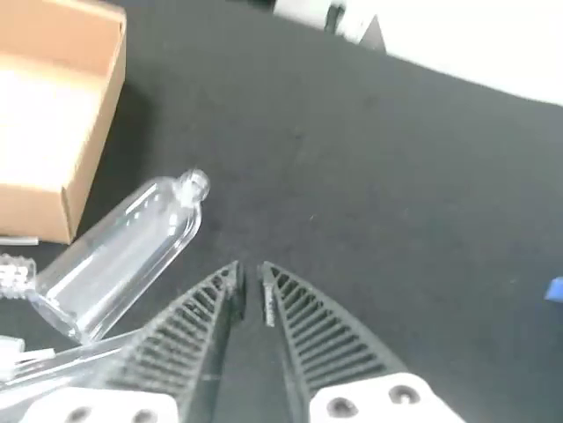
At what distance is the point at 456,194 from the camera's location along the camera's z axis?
34.1cm

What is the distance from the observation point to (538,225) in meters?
0.351

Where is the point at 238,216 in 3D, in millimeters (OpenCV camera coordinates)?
(-24, 4, 269)

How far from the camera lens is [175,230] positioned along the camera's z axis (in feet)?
0.762

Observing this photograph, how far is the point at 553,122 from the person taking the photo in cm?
45.0

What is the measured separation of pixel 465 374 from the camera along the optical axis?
0.256 meters

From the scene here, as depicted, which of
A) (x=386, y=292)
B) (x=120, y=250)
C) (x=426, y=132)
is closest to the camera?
(x=120, y=250)

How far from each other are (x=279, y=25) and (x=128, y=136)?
209 millimetres

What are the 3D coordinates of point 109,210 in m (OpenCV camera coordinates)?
(-0.100, 0.000, 0.245)

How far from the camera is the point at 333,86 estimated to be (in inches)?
14.86

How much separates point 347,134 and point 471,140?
0.433 feet

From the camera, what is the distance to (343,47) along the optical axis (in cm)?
41.7

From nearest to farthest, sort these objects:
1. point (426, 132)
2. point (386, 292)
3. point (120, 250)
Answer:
point (120, 250), point (386, 292), point (426, 132)

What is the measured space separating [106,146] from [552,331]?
344 millimetres

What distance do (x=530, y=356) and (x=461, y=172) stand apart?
157 mm

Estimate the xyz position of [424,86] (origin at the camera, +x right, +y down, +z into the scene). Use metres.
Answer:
(0.153, -0.126, 0.414)

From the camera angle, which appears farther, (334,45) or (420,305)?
(334,45)

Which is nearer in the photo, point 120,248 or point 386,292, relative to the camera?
point 120,248

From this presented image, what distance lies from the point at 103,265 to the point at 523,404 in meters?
0.270

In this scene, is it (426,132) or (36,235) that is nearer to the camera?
(36,235)

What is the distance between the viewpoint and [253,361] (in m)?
0.224

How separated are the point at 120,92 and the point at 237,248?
0.151 metres

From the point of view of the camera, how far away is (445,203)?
1.089 ft
